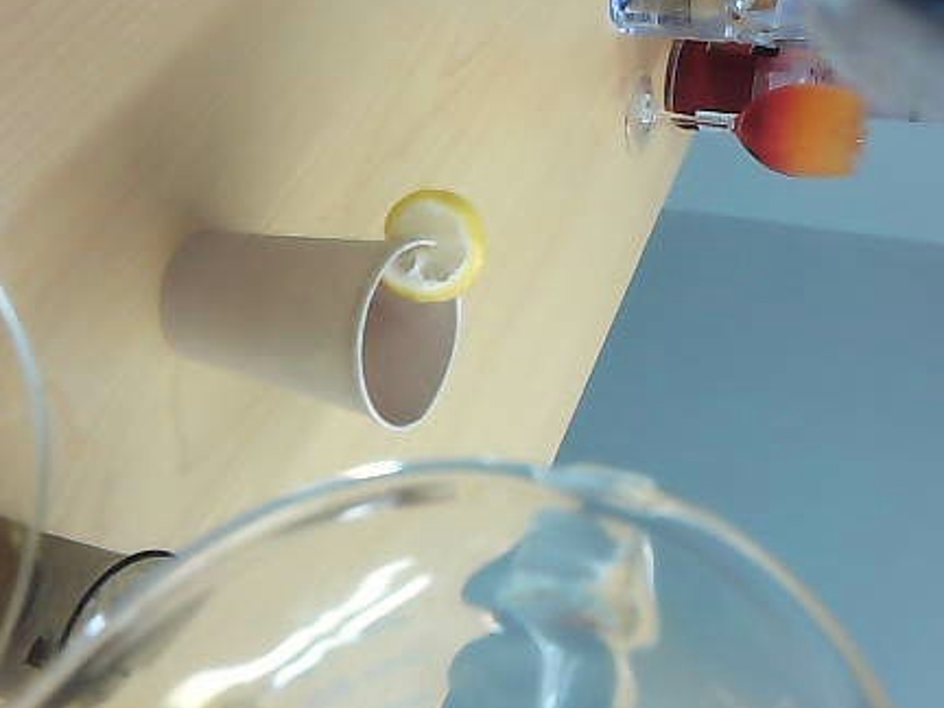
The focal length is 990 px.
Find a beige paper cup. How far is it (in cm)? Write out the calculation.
Location: (296, 313)
Opposite edges: (178, 253), (454, 351)
Span in the image = √((454 − 178)² + (351 − 253)²) = 293 px
Real span ≈ 11.1 cm
Distance from the camera = focal length × real span / span in the image = 990 × 11.1 / 293 = 37.5 cm
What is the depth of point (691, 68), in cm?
94.3
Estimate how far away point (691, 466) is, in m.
2.107
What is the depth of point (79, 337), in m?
0.346
